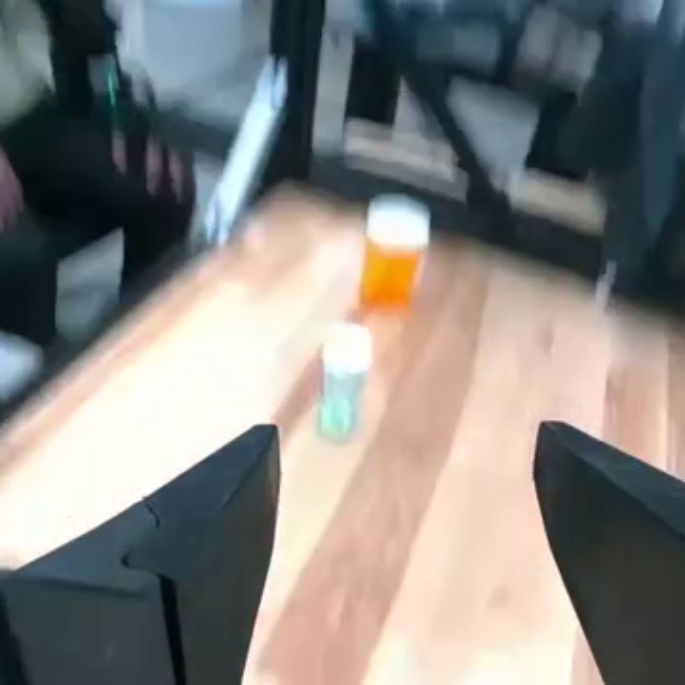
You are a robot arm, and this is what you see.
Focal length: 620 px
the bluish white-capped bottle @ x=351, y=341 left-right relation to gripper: left
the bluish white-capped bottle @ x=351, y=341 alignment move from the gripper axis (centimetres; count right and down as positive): -1.2, 6.5
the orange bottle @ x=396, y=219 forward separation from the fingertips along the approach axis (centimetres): 35.9
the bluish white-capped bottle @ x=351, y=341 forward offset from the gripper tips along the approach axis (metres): 0.230
